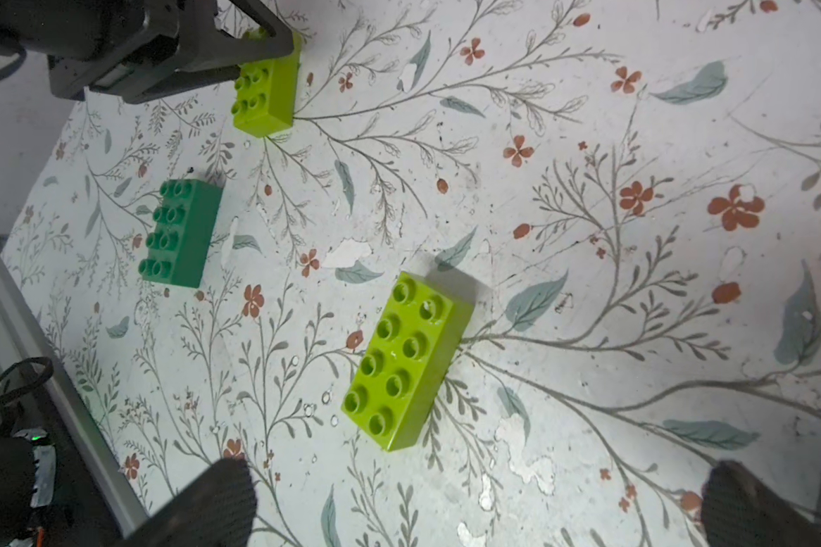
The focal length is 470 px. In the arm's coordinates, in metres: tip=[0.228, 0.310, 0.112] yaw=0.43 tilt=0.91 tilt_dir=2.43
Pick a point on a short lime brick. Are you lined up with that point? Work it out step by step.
Short lime brick: pixel (266, 84)
Spot straight below the gripper: (604, 449)
Error right in the image ≈ -0.183 m
Error up in the image ≈ 0.185 m
Image right, in the arm's axes = (cos(yaw), sin(yaw)) = (cos(0.43), sin(0.43)) = (0.909, 0.417)
Image up, in the arm's axes = (-sin(yaw), cos(yaw)) = (-0.417, 0.909)
Move = error right * image right + error up * image up = -0.183 * (0.909, 0.417) + 0.185 * (-0.417, 0.909) = (-0.243, 0.092) m
Target = tip + move = (0.228, 0.310) + (-0.243, 0.092) = (-0.015, 0.402) m
Distance to move = sqrt((-0.243)^2 + 0.092^2) = 0.260 m
Lined up (within 0.02 m)? 0.260 >= 0.02, so no
